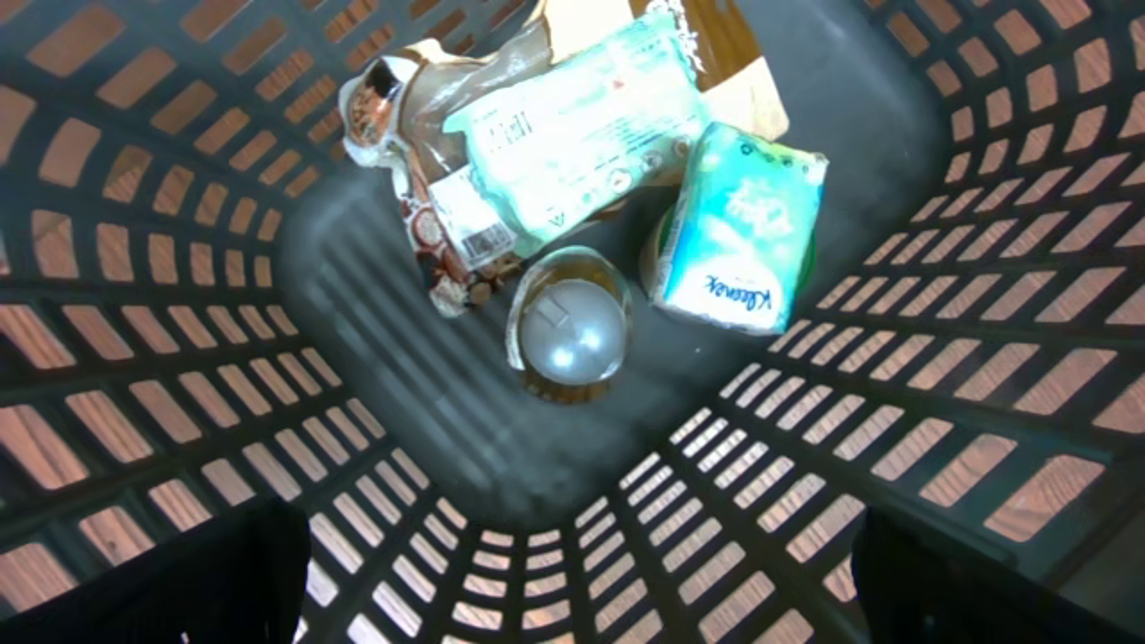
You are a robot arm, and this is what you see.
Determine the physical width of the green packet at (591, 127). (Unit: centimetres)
About 6.9 centimetres

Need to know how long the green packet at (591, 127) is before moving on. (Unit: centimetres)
About 12.2 centimetres

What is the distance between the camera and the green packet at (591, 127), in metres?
About 0.283 metres

